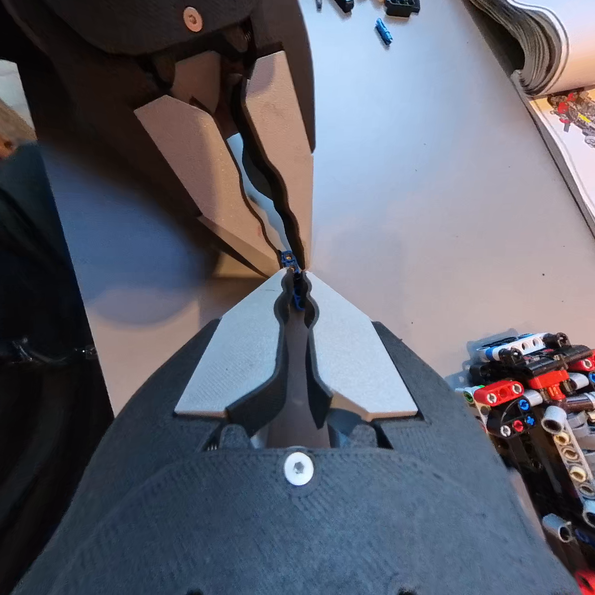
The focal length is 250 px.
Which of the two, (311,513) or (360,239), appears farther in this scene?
(360,239)

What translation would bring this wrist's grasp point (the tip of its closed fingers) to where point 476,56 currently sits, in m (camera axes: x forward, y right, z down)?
(0.072, 0.162, -0.204)

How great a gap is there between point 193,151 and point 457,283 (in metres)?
0.177

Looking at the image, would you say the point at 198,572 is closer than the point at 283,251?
Yes

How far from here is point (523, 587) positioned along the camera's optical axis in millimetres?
37

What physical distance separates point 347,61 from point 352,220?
147mm

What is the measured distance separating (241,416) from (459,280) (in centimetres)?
17.3

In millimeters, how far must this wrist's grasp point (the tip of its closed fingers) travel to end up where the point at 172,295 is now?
77

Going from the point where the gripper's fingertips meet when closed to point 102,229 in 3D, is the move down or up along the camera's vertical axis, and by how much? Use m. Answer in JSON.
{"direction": "up", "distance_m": 0.029}

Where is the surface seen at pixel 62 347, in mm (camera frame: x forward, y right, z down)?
(179, -168, 36)

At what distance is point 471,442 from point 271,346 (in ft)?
0.190

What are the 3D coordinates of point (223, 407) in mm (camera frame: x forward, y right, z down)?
(65, -19, 29)

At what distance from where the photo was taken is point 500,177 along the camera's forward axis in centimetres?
19.8

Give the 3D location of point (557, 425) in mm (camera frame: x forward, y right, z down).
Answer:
(120, 125, 62)

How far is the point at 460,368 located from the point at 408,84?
0.231m

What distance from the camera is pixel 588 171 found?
20.1 cm

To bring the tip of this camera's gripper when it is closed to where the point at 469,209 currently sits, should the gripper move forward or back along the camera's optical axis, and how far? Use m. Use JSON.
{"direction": "forward", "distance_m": 0.035}

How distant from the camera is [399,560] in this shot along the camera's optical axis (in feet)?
0.129

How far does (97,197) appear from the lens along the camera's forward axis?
0.531 feet

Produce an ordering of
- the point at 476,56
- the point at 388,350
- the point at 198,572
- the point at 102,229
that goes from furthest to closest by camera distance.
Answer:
the point at 476,56, the point at 102,229, the point at 388,350, the point at 198,572

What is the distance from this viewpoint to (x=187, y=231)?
16.3 centimetres

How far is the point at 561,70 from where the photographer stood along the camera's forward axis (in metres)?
0.193

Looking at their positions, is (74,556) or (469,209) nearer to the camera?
(74,556)

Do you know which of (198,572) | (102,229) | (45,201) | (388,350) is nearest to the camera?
(198,572)

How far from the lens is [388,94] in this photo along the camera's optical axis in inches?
8.08

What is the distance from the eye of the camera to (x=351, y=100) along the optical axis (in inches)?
7.89

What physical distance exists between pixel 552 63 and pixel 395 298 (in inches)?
9.16
